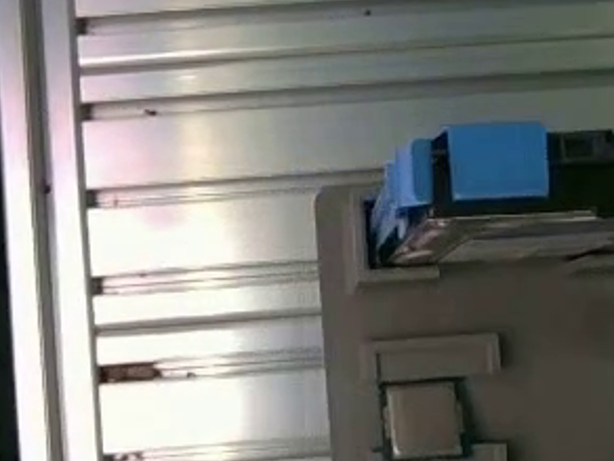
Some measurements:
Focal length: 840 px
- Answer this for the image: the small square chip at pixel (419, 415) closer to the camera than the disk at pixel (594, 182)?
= no
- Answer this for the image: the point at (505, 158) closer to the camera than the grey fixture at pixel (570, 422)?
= yes
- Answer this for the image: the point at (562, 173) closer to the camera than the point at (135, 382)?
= yes
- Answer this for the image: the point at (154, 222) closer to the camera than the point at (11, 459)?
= yes
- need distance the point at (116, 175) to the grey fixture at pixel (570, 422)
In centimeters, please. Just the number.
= 23.3
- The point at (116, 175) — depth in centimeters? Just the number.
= 38.7
